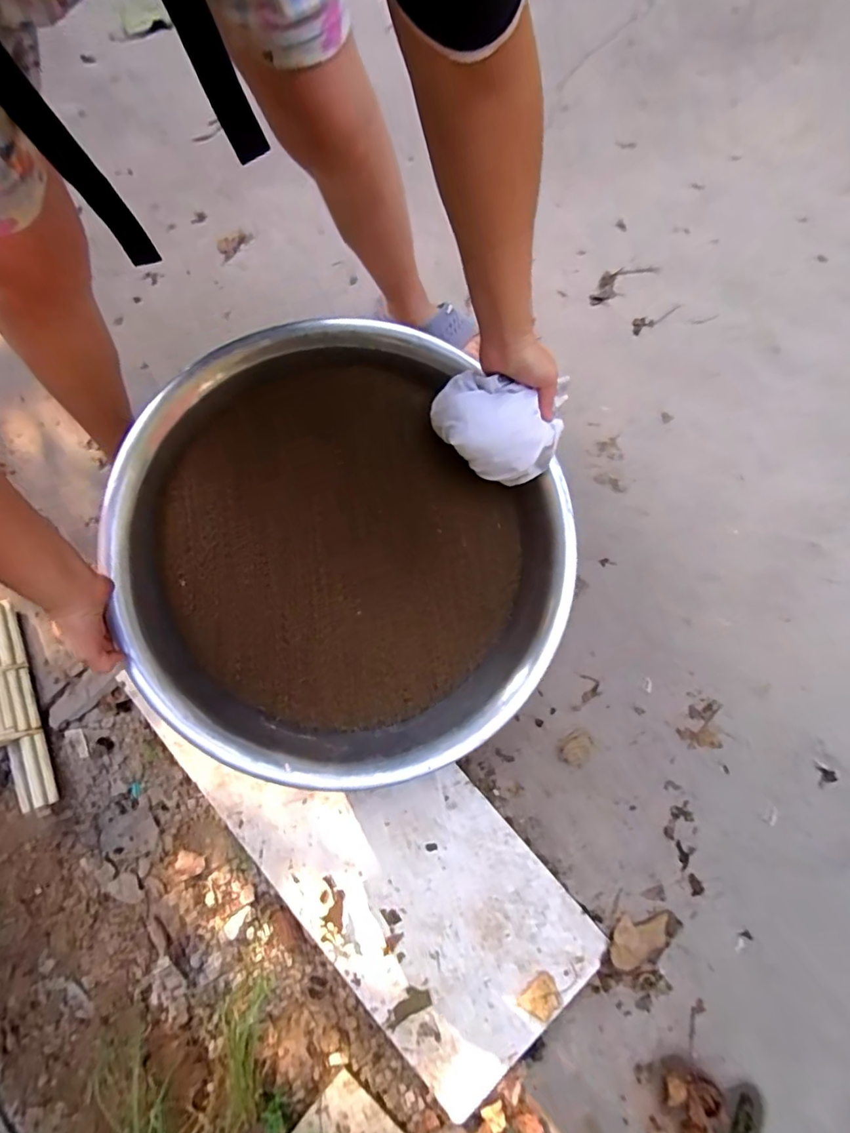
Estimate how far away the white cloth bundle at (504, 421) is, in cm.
62.6
